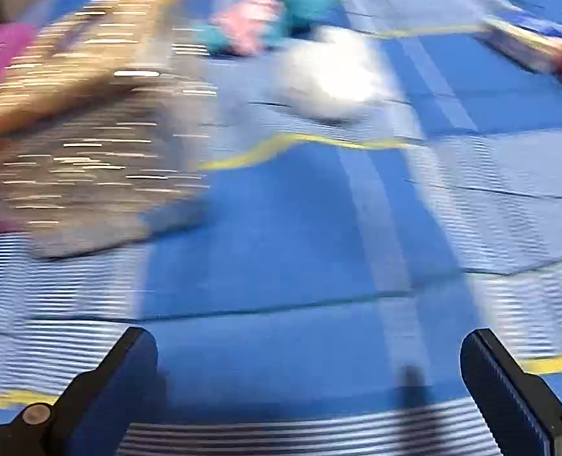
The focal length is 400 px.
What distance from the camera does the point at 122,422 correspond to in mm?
89

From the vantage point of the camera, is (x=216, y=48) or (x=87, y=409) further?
(x=216, y=48)

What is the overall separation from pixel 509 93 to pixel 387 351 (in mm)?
218

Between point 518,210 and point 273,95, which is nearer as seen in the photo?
point 518,210

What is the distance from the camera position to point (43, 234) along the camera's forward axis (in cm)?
20.0

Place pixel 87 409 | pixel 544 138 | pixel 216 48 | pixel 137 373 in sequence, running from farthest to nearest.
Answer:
1. pixel 216 48
2. pixel 544 138
3. pixel 137 373
4. pixel 87 409

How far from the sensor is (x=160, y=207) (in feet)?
0.659

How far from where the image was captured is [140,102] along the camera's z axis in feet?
0.513

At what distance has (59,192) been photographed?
0.179 meters

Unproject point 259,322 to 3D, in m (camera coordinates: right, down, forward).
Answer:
(-0.010, 0.042, 0.172)

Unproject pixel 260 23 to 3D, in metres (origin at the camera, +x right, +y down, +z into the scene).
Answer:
(-0.022, -0.191, 0.337)

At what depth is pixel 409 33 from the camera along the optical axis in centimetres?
32.6

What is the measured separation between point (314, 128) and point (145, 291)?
14.6 centimetres

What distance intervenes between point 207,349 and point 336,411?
0.207ft

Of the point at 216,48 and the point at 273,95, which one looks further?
the point at 216,48

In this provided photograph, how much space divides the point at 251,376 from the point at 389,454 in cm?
6.4

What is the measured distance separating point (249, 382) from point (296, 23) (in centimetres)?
32.2

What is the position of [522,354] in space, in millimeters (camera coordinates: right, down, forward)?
(97, 52, 134)

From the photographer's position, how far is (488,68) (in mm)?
273

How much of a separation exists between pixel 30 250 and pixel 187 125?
159 millimetres

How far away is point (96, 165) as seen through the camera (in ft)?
0.568

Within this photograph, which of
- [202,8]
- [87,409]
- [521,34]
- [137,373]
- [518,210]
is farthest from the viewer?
[202,8]

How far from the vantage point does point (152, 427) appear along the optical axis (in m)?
0.148
